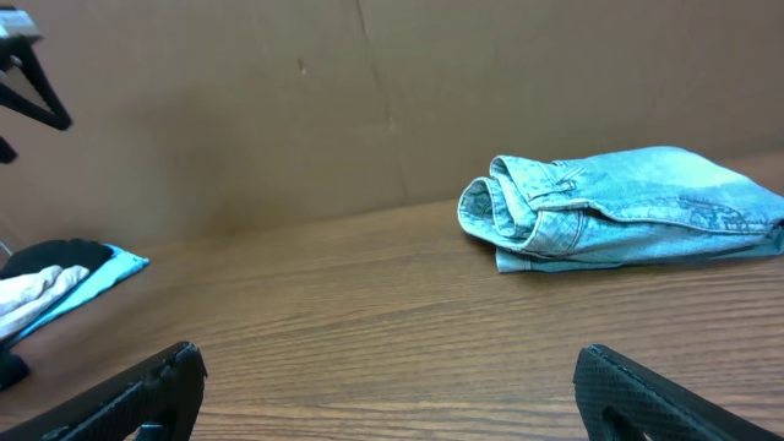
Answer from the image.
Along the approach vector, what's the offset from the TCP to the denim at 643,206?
10.7 in

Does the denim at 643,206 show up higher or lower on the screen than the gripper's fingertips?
higher

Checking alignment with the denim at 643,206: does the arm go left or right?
right

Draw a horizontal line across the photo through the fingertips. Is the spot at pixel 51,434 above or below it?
below

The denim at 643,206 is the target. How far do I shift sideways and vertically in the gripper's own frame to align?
9.4 in to the right; 2.8 in down

